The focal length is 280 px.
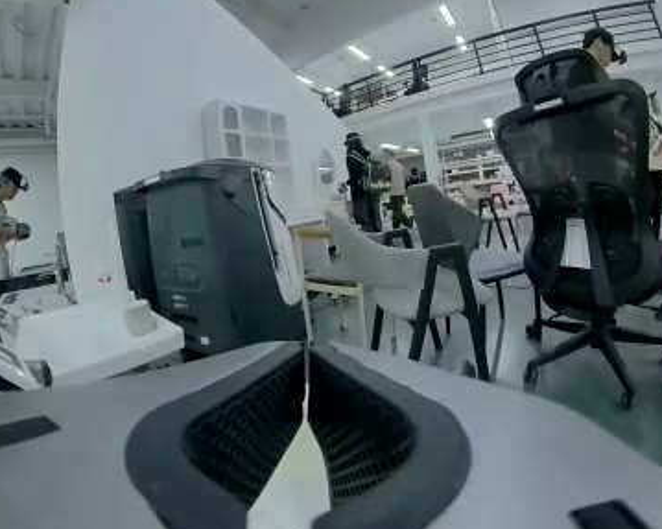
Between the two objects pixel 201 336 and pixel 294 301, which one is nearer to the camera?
pixel 201 336

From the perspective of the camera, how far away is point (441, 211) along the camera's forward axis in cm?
104.4

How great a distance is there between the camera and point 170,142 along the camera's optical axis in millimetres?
2041

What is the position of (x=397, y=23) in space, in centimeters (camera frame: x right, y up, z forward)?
(164.2, 532.3, 478.0)

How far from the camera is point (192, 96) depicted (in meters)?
2.178

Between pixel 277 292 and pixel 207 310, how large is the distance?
1.212 feet

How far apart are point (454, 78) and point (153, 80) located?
18.590 feet

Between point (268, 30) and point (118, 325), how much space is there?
7078 mm

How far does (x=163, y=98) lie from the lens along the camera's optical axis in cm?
192.3

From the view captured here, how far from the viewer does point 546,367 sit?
0.994 m

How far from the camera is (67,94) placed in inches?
33.11

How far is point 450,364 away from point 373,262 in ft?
2.402

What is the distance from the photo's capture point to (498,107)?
454.8cm

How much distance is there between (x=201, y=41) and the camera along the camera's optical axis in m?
2.193

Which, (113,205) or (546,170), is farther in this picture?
(113,205)

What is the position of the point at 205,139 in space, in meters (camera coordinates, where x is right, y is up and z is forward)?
(-1.224, 1.195, 2.359)

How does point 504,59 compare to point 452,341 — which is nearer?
point 452,341

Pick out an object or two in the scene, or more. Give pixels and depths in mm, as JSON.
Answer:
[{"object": "grey machine", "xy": [198, 251], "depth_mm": 1121}]
